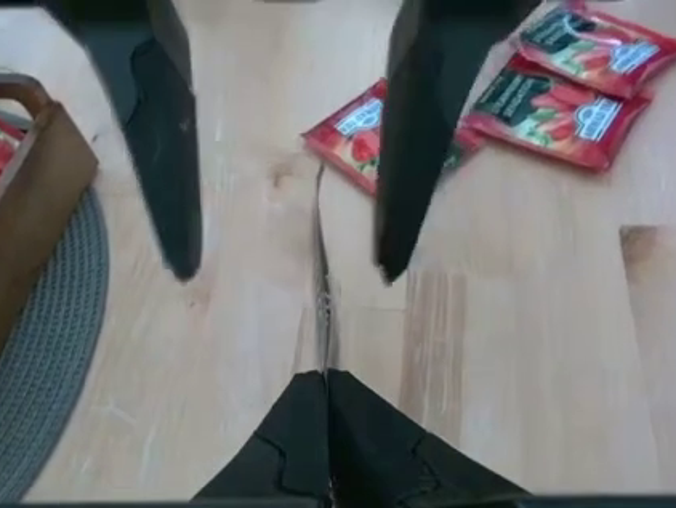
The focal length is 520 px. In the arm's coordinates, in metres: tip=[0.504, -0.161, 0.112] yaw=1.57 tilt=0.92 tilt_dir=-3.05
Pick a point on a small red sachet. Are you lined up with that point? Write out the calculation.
Small red sachet: at (537, 111)
Where the gripper would land, going straight down: (331, 493)
Offset right in the picture ≈ 0.120 m
Offset up in the picture ≈ 0.184 m
Picture right, in the arm's axes = (cos(yaw), sin(yaw)) = (cos(1.57), sin(1.57)) = (0.001, 1.000)
Picture up, in the arm's axes = (-sin(yaw), cos(yaw)) = (-1.000, 0.001)
Move = offset right * picture right + offset up * picture up = 0.120 * (0.001, 1.000) + 0.184 * (-1.000, 0.001) = (-0.184, 0.120) m
Goal = tip + move = (0.504, -0.161) + (-0.184, 0.120) = (0.320, -0.041) m
Distance to move = sqrt((-0.184)^2 + 0.120^2) = 0.220 m
Lined up (within 0.02 m)? 0.220 >= 0.02, so no
